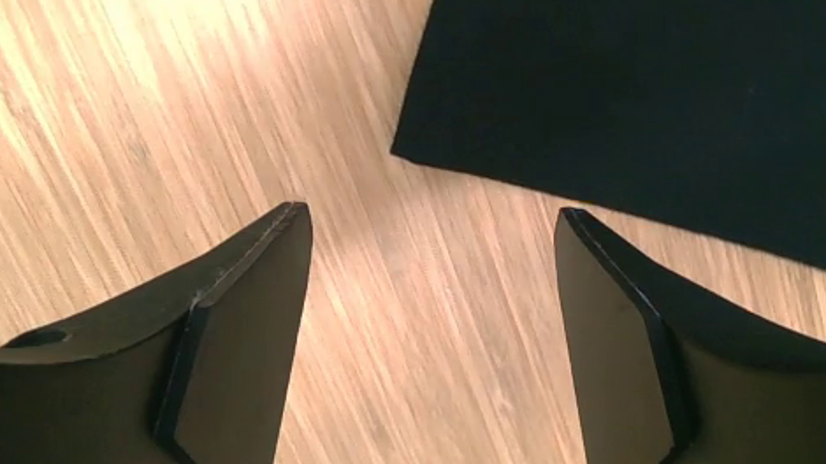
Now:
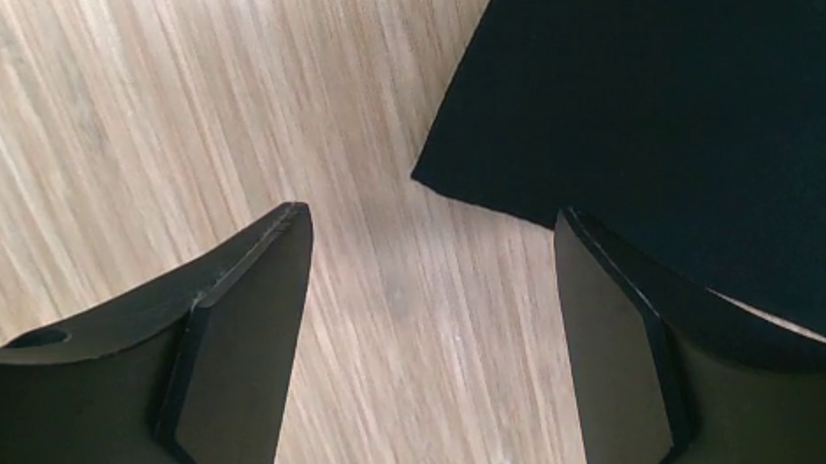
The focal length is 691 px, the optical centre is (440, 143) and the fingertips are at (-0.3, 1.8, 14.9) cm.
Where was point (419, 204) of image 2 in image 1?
[399, 175]
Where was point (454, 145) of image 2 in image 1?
[420, 122]
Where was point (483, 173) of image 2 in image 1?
[445, 142]
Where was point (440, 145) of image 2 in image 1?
[409, 124]
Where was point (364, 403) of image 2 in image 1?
[378, 360]
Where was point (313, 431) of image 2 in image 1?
[338, 392]
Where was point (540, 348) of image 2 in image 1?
[516, 290]
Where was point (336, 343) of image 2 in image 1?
[348, 307]
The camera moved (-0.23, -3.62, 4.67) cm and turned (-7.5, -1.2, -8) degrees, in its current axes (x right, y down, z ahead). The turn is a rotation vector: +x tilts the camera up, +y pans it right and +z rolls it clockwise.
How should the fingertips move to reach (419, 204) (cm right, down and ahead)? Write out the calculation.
Same point in image 1: (399, 175)
Lens distortion: small
Without the rotation = (399, 175) rotated by (7.5, 1.2, 8) degrees = (416, 80)
Shift in y = 80 - 204 = -124 px
Pixels from centre = 80 - 143 = -63 px
Depth = (focal length * move down - pixels from centre * move ahead) / shift = (691 * (-3.62) - (-63) * 4.67) / (-124) = (-2501.42 - (-294.21)) / (-124) = -2207.21 / (-124) = 17.8 cm
Right of the camera = (x - centre x) * depth / focal length = (419 - 440) * 17.8 / 691 = -0.5 cm
Down from the camera = (y - centre y) * depth / focal length = (204 - 143) * 17.8 / 691 = 1.6 cm
Offset = (right, down, depth) - fingertips = (-0.5, 1.6, 17.8) - (-0.3, 1.8, 14.9) = (-0.2, -0.2, 2.9) cm
Is that point where the fingertips would close? no
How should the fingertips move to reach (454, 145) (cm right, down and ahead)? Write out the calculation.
Same point in image 1: (420, 122)
Lens distortion: small
Without the rotation = (420, 122) rotated by (7.5, 1.2, 8) degrees = (444, 29)
Shift in y = 29 - 145 = -116 px
Pixels from centre = 29 - 143 = -114 px
Depth = (focal length * move down - pixels from centre * move ahead) / shift = (691 * (-3.62) - (-114) * 4.67) / (-116) = (-2501.42 - (-532.38)) / (-116) = -1969.04 / (-116) = 17.0 cm
Right of the camera = (x - centre x) * depth / focal length = (454 - 440) * 17.0 / 691 = 0.3 cm
Down from the camera = (y - centre y) * depth / focal length = (145 - 143) * 17.0 / 691 = 0.0 cm
Offset = (right, down, depth) - fingertips = (0.3, 0.0, 17.0) - (-0.3, 1.8, 14.9) = (0.6, -1.8, 2.1) cm
Is that point where the fingertips would close? no
